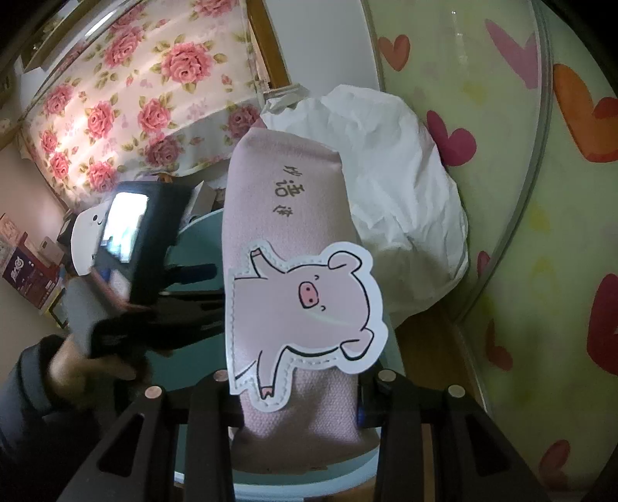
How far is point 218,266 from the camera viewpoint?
372 mm

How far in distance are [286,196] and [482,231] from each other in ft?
2.12

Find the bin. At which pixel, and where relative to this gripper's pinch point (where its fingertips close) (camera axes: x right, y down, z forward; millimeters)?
(201,232), offset (-155, -89, 199)

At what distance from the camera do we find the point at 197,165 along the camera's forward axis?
3.055 ft

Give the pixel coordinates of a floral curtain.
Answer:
(127, 100)

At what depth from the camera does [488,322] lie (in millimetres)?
599

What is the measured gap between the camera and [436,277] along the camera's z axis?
0.63 metres

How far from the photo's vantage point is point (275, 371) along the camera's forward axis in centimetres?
7.2

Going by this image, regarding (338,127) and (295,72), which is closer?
(338,127)

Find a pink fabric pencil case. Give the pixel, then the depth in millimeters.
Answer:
[286, 201], 114 millimeters

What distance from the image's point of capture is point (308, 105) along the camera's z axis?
1.938ft

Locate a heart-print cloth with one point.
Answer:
(541,232)

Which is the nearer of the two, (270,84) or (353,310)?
(353,310)

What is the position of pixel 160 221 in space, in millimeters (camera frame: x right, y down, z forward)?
(-83, -26, 117)

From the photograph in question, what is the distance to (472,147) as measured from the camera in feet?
1.44

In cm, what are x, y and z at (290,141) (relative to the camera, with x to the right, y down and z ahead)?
(-1.0, -8.6, 14.6)

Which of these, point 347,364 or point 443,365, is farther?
point 443,365

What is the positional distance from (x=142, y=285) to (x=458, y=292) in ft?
2.98

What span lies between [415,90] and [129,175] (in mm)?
1265

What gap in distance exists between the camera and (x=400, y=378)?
0.253 ft

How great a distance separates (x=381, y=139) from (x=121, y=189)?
648 mm
